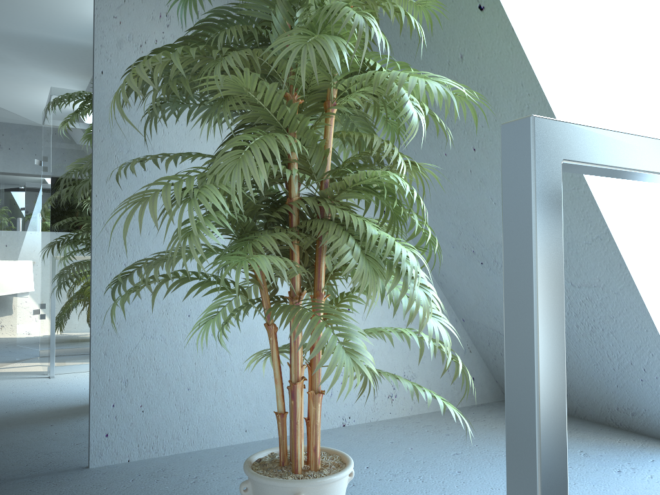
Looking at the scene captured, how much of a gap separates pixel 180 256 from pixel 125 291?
0.35m

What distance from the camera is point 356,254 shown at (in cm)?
125

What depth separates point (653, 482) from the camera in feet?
6.63

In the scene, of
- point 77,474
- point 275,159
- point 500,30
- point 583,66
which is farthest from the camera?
point 77,474

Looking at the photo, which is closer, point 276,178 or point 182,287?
point 276,178

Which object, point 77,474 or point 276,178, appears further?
point 77,474

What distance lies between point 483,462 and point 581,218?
1.01 meters

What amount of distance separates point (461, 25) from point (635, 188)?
887mm

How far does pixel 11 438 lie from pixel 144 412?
0.47 m

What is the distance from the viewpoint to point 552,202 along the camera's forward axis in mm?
390

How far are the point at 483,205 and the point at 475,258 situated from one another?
352 mm

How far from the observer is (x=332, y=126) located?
1.48 metres

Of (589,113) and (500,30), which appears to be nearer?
(500,30)

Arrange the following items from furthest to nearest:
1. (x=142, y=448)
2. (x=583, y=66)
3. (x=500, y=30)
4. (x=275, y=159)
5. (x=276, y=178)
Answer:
(x=142, y=448) → (x=583, y=66) → (x=500, y=30) → (x=275, y=159) → (x=276, y=178)

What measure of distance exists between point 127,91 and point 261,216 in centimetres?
45

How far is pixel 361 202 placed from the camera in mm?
2850

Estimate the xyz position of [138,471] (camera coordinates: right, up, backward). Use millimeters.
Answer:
(-723, -844, -2154)

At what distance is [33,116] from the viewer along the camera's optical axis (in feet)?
7.06

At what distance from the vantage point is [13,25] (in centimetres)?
213

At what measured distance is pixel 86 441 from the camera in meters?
2.20

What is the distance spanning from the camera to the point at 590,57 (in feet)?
6.61

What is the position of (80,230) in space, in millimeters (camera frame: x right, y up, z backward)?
(-969, 66, -2217)

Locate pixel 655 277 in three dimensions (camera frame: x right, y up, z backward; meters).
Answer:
(1.23, -0.11, -2.16)
